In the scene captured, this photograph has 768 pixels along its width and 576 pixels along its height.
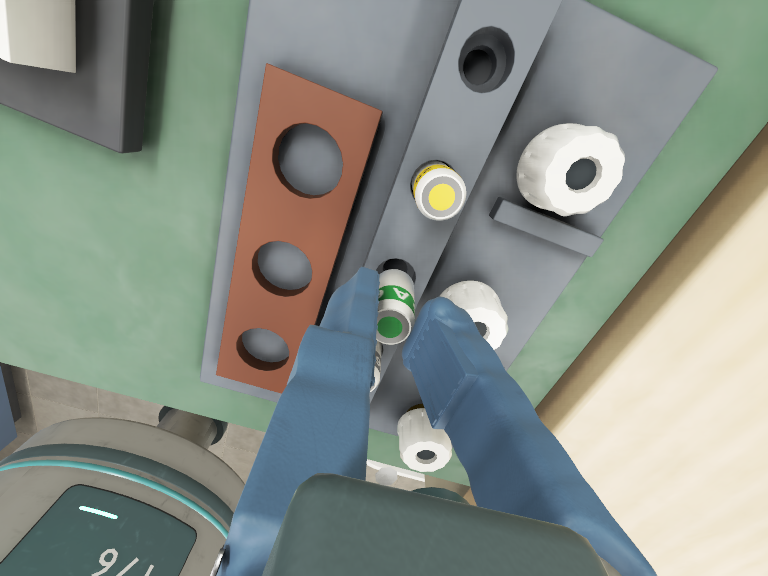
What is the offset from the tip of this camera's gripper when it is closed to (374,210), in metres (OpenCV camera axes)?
(0.001, -0.052, 0.039)

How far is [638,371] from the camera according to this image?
0.738ft

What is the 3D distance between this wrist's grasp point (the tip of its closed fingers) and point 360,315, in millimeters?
44

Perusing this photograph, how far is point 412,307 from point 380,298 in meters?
0.015

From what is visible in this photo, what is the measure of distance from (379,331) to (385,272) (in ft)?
0.127

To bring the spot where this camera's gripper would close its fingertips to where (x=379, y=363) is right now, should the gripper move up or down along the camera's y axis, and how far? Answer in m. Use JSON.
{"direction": "down", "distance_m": 0.038}

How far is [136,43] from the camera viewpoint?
154mm

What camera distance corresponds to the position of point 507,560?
0.092ft

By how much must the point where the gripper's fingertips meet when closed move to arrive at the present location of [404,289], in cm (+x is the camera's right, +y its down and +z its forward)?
(1.6, -0.6, 0.0)

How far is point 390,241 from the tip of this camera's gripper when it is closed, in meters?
0.042

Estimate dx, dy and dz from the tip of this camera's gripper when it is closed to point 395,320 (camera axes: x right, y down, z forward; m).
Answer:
(0.011, 0.007, -0.014)

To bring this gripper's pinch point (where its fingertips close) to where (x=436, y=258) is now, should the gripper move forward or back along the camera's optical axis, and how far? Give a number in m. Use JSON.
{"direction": "forward", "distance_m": 0.030}

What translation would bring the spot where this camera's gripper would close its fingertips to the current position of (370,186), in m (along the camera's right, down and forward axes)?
(-0.001, -0.064, 0.033)

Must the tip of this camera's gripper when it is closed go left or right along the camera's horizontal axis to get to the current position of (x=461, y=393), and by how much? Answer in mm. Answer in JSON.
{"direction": "right", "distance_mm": 32}

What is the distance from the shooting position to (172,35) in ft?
0.535

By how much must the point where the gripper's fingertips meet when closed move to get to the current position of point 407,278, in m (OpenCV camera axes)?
(0.018, -0.011, 0.015)

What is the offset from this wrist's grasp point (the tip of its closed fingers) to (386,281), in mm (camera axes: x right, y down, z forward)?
(7, -10, 6)

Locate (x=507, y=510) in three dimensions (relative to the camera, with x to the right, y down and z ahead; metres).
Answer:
(0.032, 0.058, 0.085)

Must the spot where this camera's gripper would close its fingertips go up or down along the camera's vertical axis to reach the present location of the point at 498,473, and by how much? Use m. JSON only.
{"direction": "down", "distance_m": 0.045}

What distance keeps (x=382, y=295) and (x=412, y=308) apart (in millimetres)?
15
